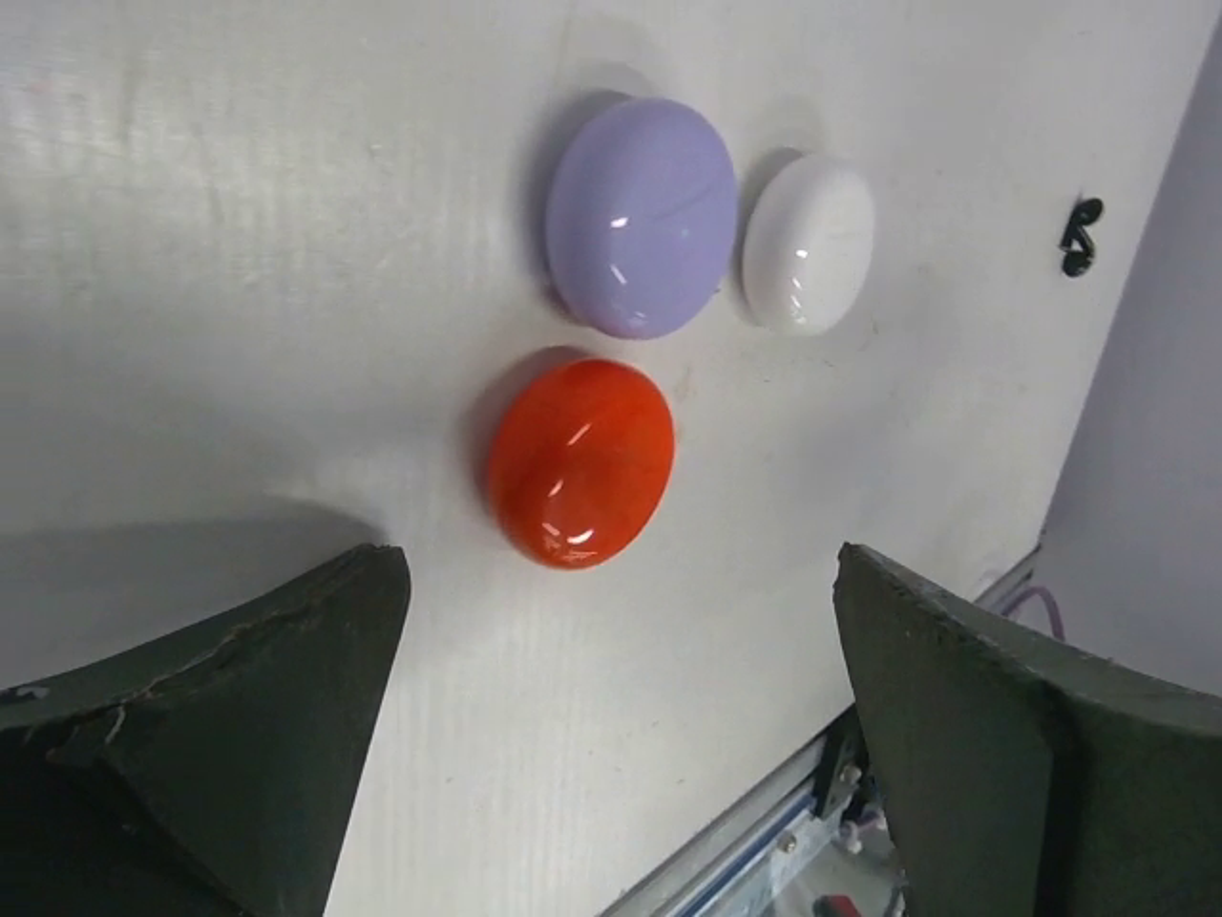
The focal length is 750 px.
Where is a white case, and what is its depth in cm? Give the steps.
Position in the image: (810, 243)
Edge pixels: (779, 331), (836, 159)
Span in the image = sqrt((836 - 779)^2 + (331 - 159)^2) = 181 px
Actual span: about 4.8 cm
Depth = focal length * actual span / span in the image = 750 * 4.8 / 181 = 19.9 cm
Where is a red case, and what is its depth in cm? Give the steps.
Position in the image: (579, 463)
Edge pixels: (530, 559), (627, 366)
Span in the image = sqrt((627 - 530)^2 + (559 - 366)^2) = 216 px
Actual span: about 4.7 cm
Depth = focal length * actual span / span in the image = 750 * 4.7 / 216 = 16.3 cm
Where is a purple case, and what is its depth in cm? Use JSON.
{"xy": [640, 216], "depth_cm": 14.6}
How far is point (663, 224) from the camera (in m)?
0.151
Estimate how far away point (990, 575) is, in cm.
56.9
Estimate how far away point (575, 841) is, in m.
0.247
